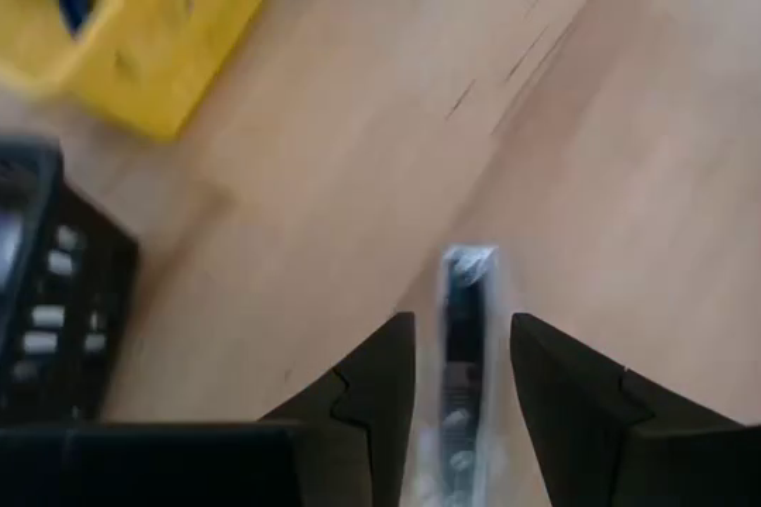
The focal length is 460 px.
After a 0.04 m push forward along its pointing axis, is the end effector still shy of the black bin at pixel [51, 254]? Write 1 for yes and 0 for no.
0
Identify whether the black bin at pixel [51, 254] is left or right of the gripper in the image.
Left
